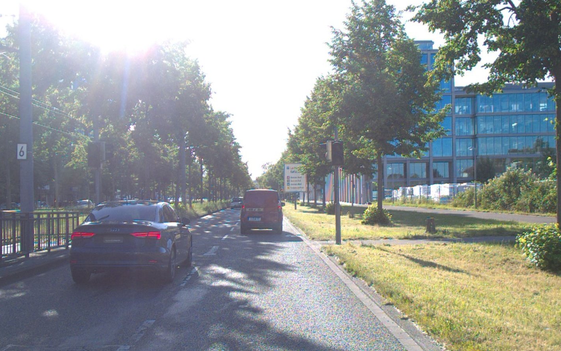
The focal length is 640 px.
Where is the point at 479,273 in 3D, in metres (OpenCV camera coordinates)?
(3.96, 1.85, 12.64)

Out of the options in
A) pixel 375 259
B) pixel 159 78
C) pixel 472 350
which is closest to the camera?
pixel 472 350

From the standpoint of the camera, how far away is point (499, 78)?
1485 centimetres

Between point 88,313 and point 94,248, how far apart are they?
1517 mm

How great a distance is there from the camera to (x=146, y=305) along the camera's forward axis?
9.09 meters

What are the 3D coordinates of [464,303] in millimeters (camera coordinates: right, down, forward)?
(2444, 1614, 8426)

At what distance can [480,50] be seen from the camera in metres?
15.6

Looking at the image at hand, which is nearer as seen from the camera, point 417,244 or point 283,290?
point 283,290

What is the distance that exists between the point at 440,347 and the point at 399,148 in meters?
25.7

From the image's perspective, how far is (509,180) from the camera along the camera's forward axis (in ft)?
140

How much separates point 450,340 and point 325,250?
1122 centimetres

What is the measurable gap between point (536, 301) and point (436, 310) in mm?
2296

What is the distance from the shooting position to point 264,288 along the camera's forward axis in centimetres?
1081

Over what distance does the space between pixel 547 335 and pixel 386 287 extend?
342cm

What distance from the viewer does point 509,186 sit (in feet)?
140

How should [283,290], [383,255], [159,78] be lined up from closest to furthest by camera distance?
[283,290] < [383,255] < [159,78]

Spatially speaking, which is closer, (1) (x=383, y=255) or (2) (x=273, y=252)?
(1) (x=383, y=255)

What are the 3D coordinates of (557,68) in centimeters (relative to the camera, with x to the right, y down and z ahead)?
(578, -213, 1335)

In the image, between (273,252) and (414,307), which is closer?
(414,307)

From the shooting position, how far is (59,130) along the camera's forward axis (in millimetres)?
50363

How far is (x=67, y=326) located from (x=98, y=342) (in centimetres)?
99

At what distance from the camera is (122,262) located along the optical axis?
9675 millimetres

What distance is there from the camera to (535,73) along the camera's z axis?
13.1 metres
